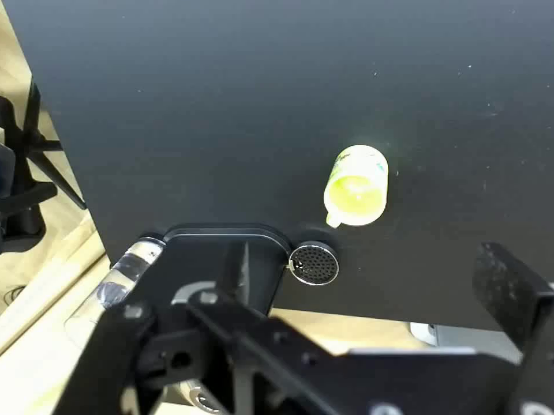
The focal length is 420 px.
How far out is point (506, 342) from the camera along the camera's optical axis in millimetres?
804

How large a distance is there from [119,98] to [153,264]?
0.29 metres

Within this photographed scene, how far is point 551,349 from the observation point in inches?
3.41

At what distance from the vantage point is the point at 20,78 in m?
1.84

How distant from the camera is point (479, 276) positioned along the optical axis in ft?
0.52

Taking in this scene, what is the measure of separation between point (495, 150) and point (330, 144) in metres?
0.24

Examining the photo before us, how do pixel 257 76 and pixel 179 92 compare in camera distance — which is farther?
pixel 179 92

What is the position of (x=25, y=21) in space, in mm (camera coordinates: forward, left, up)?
(682, 399, 296)

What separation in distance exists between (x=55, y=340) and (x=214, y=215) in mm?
511

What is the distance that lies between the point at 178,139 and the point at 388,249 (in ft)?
1.35

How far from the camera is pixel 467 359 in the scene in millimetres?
93

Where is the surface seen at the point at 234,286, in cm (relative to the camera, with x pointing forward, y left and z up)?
(12.5, 1.3, -2.3)

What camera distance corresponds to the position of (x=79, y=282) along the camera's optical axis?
107.1 cm

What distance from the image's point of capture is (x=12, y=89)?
1887 mm

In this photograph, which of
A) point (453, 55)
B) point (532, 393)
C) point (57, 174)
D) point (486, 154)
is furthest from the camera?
point (57, 174)

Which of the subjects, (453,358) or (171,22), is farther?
(171,22)

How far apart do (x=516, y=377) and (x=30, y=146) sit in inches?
72.92

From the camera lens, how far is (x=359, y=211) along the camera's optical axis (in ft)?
2.00

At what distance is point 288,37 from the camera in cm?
59.1

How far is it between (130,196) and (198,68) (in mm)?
311

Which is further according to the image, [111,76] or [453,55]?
[111,76]

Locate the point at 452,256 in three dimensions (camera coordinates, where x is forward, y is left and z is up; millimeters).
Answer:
(719, -300, -85)

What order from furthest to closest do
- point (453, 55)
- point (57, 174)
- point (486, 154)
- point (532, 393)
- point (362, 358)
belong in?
point (57, 174), point (486, 154), point (453, 55), point (362, 358), point (532, 393)
